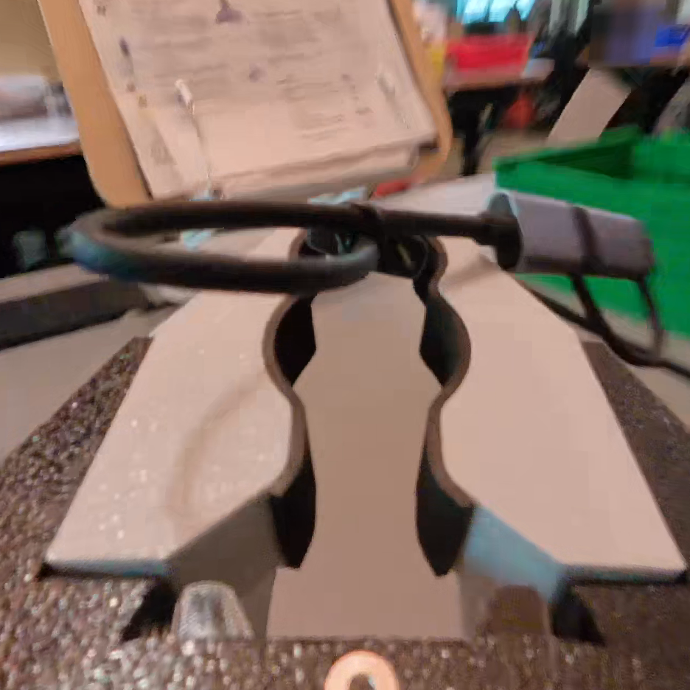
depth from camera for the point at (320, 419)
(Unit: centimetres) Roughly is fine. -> ~36 cm
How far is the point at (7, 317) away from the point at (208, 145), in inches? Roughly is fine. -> ~9 in
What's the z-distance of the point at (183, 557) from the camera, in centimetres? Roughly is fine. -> ~7 cm
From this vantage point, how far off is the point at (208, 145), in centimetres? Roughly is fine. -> ~45 cm
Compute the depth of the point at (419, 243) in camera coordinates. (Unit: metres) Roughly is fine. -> ~0.11 m
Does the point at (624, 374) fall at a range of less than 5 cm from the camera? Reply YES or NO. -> NO
